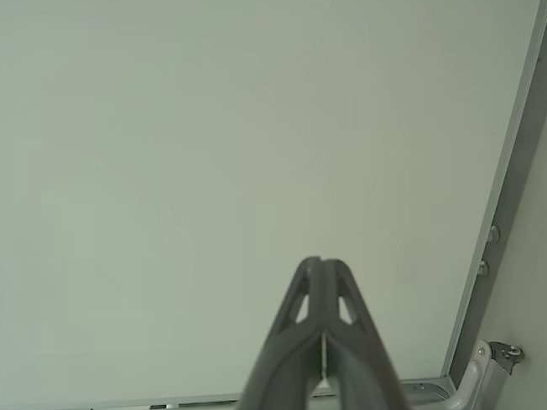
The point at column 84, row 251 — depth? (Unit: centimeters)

I'd say 77.0 centimeters.

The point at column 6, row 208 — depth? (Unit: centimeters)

I'd say 73.0 centimeters.

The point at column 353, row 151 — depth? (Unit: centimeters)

I'd say 70.1 centimeters.

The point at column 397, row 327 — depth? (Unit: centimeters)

I'd say 88.0 centimeters.

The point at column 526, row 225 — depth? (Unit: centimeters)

I'd say 74.7 centimeters.

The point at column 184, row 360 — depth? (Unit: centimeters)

I'd say 89.4 centimeters.

